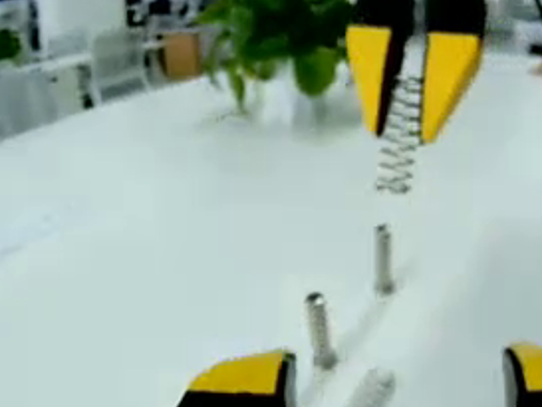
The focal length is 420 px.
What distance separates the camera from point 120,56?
3.00 m

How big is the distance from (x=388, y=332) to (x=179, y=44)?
4.09 meters

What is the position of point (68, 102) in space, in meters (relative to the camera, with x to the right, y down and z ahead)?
(-1.429, -0.621, 2.602)

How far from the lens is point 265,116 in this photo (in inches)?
31.30

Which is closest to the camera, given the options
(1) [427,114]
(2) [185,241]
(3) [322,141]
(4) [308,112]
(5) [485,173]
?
(1) [427,114]

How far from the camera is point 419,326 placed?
0.927ft

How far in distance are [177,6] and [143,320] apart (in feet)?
19.77

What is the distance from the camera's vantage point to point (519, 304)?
0.28 metres

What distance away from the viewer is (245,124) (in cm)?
79.0

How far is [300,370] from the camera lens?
0.27 m

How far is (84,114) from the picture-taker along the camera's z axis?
103.3 cm

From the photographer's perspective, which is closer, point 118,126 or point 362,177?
point 362,177

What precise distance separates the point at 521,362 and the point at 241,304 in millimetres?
268

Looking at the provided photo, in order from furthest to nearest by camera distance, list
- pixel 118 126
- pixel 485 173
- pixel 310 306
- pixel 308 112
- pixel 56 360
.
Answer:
1. pixel 118 126
2. pixel 308 112
3. pixel 485 173
4. pixel 56 360
5. pixel 310 306

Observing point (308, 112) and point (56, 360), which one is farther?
point (308, 112)

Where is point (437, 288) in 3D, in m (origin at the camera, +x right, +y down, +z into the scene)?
(0.130, 0.071, 0.315)

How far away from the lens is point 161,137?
2.491 ft

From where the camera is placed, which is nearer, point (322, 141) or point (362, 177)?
point (362, 177)

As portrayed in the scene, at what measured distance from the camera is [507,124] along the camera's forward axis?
65.2cm

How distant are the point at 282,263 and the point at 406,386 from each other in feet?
0.56

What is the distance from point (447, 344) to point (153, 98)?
3.376 ft

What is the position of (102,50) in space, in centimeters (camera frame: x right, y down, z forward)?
(-134.8, -107.8, 288.7)

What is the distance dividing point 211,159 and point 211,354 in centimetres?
38.9
